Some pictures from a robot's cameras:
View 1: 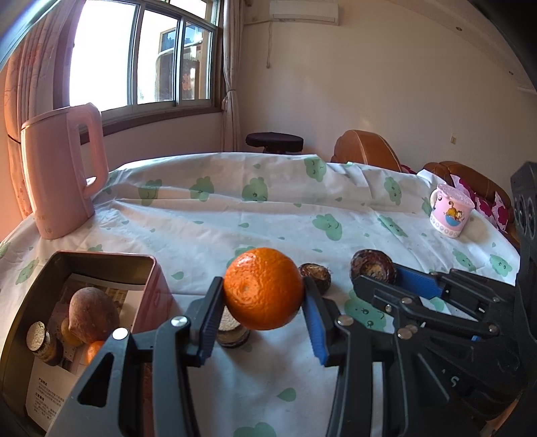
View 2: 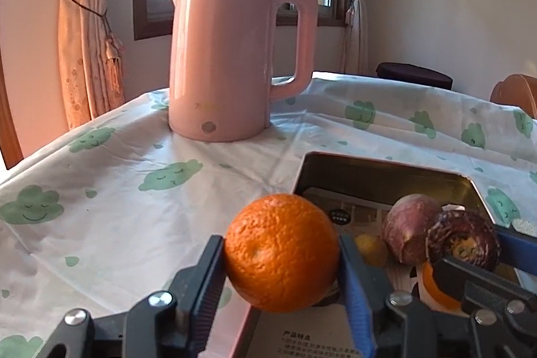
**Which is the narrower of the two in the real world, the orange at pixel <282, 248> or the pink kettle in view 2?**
orange

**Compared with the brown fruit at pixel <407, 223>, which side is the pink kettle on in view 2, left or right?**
left

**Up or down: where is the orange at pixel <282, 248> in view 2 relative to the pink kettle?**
down

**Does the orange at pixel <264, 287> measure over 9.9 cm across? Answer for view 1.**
no

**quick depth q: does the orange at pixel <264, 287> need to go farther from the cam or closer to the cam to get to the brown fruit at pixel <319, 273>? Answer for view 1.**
farther

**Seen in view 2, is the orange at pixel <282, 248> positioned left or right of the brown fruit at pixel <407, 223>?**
left

